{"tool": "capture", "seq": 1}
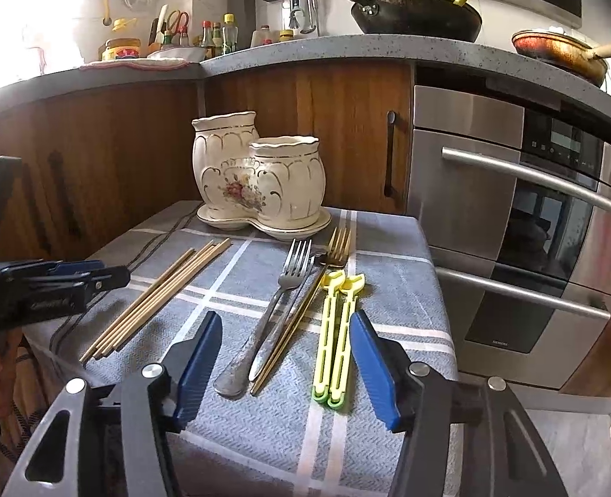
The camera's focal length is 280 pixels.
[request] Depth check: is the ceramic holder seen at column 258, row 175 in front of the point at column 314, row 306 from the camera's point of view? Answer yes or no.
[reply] No
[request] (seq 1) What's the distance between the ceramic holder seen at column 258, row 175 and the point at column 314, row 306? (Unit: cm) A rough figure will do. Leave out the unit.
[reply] 15
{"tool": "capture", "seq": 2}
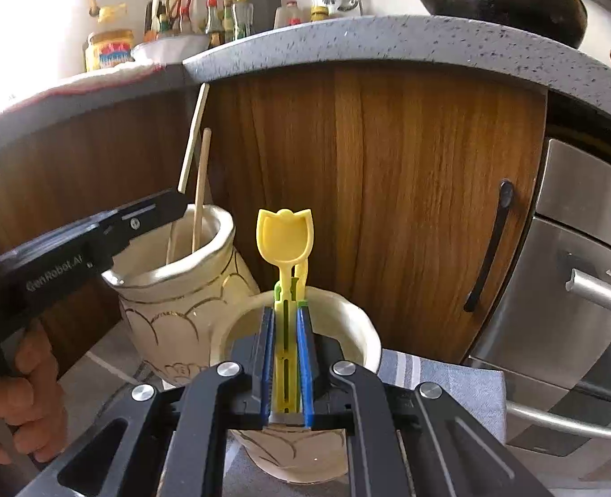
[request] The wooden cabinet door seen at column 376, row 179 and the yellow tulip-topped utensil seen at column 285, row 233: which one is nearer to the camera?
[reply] yellow tulip-topped utensil
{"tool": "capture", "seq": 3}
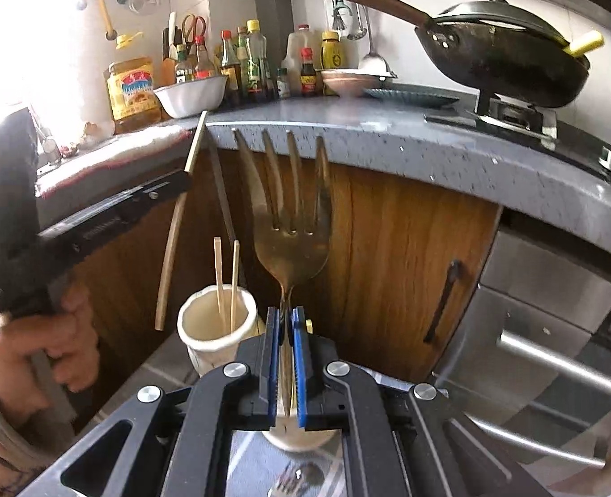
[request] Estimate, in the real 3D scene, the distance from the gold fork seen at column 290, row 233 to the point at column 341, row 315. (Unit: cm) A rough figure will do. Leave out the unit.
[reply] 38
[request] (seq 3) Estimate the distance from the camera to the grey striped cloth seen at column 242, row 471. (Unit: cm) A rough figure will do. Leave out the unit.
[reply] 24
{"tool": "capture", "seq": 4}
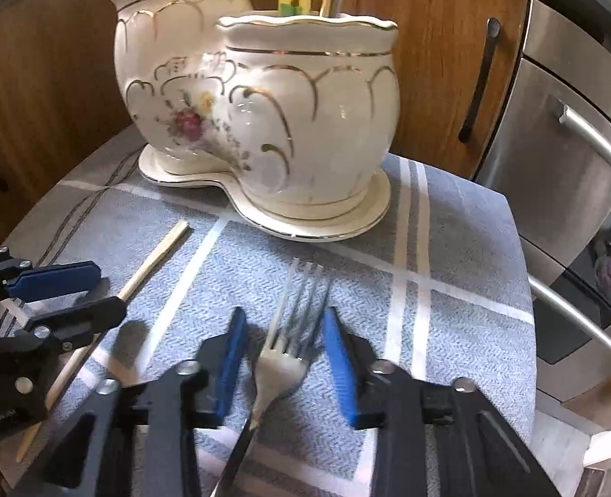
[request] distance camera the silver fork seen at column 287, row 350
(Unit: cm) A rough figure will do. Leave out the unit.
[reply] 12
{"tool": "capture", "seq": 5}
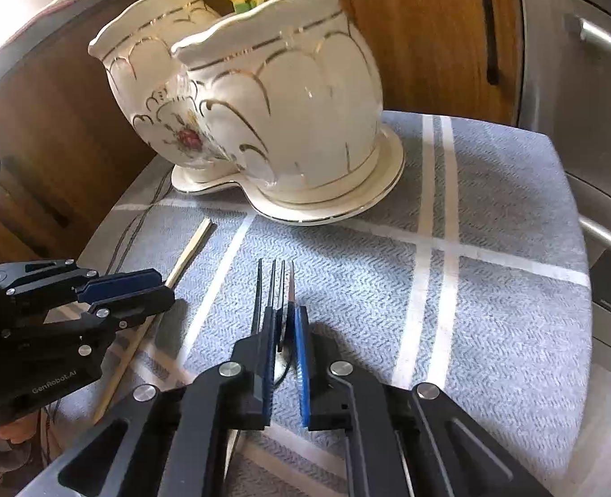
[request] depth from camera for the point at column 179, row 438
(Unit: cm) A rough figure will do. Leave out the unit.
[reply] 5
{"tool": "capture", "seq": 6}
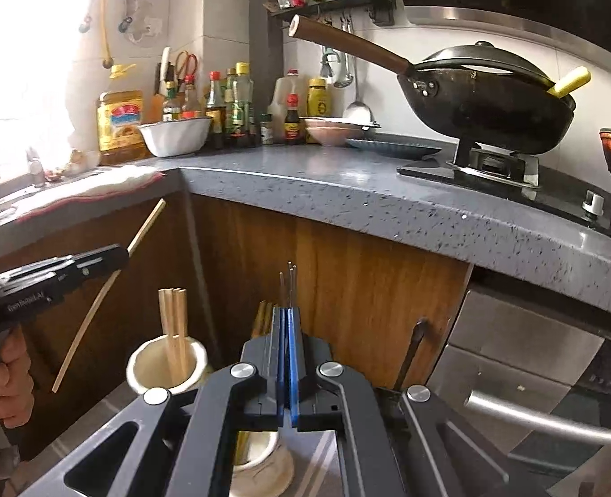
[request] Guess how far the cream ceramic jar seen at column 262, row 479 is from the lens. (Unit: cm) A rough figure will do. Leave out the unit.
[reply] 18
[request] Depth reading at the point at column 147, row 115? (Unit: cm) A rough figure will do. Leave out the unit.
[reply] 72
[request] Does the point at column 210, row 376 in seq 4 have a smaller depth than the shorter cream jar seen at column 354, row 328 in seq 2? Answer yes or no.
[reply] Yes
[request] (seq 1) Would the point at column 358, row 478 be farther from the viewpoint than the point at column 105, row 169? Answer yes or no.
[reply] No
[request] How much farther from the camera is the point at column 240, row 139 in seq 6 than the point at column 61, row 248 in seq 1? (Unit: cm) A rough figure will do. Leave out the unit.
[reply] 36
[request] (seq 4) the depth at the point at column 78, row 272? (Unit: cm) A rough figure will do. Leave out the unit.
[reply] 12
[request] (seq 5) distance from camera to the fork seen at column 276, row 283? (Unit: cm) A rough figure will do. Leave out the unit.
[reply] 14
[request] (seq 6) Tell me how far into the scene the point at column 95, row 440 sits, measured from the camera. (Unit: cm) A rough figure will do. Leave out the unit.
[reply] 4
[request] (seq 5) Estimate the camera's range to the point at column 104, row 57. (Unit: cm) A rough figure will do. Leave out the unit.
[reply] 10
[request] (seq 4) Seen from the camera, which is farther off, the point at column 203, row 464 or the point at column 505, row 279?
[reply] point at column 505, row 279
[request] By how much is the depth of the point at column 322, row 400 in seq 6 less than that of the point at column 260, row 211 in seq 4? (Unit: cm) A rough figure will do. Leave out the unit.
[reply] 7
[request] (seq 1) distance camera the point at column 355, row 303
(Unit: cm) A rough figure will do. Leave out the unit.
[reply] 23
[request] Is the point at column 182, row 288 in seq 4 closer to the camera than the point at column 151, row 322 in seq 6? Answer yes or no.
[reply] Yes
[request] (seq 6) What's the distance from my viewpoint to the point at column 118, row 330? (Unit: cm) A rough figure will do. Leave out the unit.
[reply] 42
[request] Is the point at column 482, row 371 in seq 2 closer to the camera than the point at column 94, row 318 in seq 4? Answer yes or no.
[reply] No
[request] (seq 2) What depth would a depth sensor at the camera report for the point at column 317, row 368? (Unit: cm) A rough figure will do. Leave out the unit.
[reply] 8
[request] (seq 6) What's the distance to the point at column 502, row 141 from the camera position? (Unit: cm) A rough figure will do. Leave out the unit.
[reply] 32
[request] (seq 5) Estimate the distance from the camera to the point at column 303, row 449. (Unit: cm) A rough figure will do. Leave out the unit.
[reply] 9
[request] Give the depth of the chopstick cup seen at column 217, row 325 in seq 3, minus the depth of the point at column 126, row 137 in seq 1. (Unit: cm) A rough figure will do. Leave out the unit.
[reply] -13
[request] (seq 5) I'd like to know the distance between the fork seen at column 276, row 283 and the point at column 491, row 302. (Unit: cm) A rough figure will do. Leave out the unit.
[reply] 11
